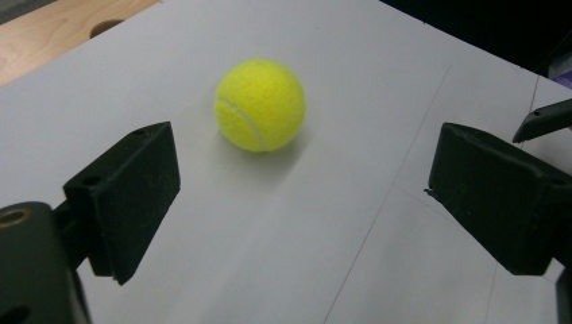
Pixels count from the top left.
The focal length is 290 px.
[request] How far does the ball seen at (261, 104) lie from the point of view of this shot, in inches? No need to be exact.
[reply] ~7 in
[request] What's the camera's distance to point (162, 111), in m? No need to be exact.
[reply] ~0.24 m
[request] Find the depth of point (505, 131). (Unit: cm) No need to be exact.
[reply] ~29 cm
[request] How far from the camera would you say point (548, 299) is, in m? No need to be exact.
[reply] ~0.21 m
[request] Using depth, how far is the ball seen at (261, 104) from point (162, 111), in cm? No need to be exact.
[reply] ~10 cm
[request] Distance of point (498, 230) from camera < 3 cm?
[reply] nope
